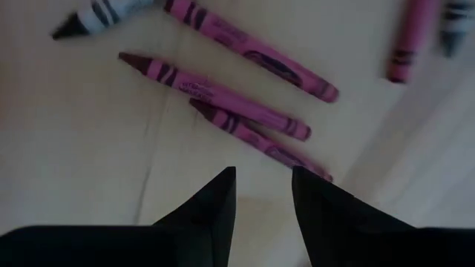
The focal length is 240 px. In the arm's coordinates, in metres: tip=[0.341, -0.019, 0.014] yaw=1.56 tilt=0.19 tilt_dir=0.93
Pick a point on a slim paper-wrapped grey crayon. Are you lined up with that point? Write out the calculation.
Slim paper-wrapped grey crayon: at (453, 37)
Spot straight below the gripper: (255, 155)
Error right in the picture ≈ 0.086 m
Error up in the picture ≈ 0.057 m
Picture right, in the arm's axes = (cos(yaw), sin(yaw)) = (cos(1.56), sin(1.56)) = (0.011, 1.000)
Picture up, in the arm's axes = (-sin(yaw), cos(yaw)) = (-1.000, 0.011)
Move = error right * picture right + error up * picture up = 0.086 * (0.011, 1.000) + 0.057 * (-1.000, 0.011) = (-0.056, 0.087) m
New position = tip + move = (0.341, -0.019) + (-0.056, 0.087) = (0.285, 0.068) m
Distance to move = sqrt((-0.056)^2 + 0.087^2) = 0.103 m
Lined up (within 0.02 m)? 0.103 >= 0.02, so no
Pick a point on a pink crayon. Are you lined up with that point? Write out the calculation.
Pink crayon: at (205, 21)
Spot straight below the gripper: (255, 155)
Error right in the picture ≈ -0.022 m
Error up in the picture ≈ 0.063 m
Picture right, in the arm's axes = (cos(yaw), sin(yaw)) = (cos(1.56), sin(1.56)) = (0.011, 1.000)
Picture up, in the arm's axes = (-sin(yaw), cos(yaw)) = (-1.000, 0.011)
Move = error right * picture right + error up * picture up = -0.022 * (0.011, 1.000) + 0.063 * (-1.000, 0.011) = (-0.063, -0.021) m
New position = tip + move = (0.341, -0.019) + (-0.063, -0.021) = (0.278, -0.040) m
Distance to move = sqrt((-0.063)^2 + (-0.021)^2) = 0.066 m
Lined up (within 0.02 m)? 0.066 >= 0.02, so no
